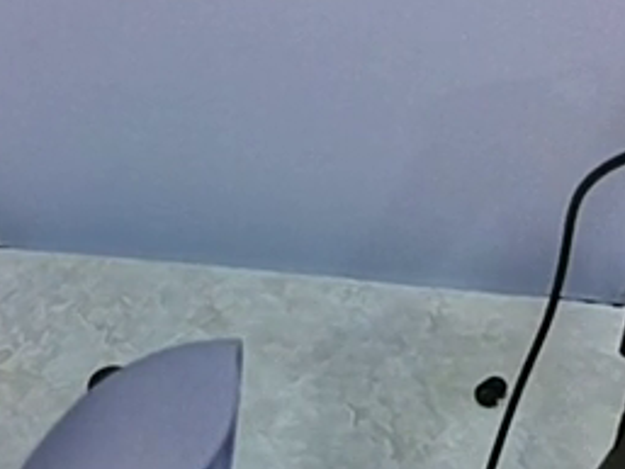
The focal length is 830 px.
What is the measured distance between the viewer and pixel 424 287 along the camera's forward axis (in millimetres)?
773

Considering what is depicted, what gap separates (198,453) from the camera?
75mm

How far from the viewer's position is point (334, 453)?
0.570 meters

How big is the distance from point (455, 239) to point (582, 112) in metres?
0.179

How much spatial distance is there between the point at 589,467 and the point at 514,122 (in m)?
0.333

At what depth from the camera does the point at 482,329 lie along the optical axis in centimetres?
70.8

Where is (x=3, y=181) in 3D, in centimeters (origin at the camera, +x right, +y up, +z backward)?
(-34.7, 6.6, -89.3)

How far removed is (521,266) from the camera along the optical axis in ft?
2.658

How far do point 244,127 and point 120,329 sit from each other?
0.766 ft

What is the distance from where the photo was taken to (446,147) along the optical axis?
0.774 metres

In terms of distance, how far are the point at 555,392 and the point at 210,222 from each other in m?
0.402

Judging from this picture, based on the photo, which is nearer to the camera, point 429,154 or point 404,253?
point 429,154

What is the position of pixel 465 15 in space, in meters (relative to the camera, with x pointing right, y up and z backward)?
(0.135, 0.197, -0.715)

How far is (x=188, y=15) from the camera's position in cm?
76.6

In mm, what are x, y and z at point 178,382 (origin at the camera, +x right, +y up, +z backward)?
(-14, -15, -84)

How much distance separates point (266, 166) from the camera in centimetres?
82.0

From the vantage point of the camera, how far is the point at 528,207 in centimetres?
78.3

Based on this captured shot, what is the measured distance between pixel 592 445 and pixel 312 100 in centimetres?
40.5

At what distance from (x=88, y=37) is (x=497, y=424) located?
1.752 feet

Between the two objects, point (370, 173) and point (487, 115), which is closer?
point (487, 115)
